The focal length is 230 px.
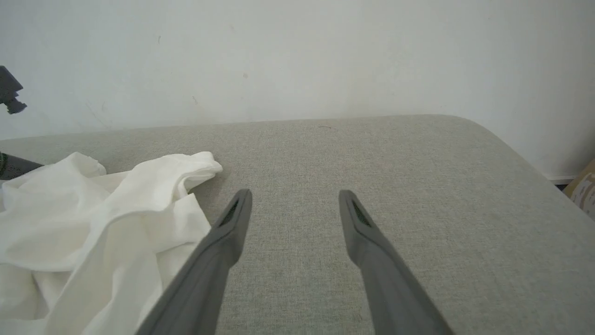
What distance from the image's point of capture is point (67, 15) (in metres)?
0.397

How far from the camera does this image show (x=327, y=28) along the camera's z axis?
42.1 cm

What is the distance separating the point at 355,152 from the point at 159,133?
1.065ft

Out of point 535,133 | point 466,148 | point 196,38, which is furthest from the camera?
point 535,133

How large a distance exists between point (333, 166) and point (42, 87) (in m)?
0.683

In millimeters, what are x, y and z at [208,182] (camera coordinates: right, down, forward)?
(-104, 18, 272)

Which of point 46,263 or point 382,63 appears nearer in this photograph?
point 46,263

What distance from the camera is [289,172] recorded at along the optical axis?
0.283 m

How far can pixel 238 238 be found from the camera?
86 millimetres

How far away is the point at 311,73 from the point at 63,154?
17.81 inches

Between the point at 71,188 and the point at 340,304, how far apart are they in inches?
10.49

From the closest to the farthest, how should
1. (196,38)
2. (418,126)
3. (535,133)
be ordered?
(418,126) → (196,38) → (535,133)

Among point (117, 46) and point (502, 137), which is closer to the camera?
point (117, 46)

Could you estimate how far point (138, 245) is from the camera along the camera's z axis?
175 millimetres

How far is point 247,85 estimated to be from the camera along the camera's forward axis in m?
0.493

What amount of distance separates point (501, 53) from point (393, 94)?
22.3 cm

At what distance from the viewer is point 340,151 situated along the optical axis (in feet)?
1.044

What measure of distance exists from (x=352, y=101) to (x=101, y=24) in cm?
51.9

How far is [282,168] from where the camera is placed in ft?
0.945

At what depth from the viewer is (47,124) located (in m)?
0.557

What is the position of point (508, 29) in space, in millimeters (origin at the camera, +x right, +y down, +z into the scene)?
(411, -268, 418)

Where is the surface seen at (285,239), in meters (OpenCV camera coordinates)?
(-0.010, 0.066, 0.210)

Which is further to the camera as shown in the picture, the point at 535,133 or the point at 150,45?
the point at 535,133
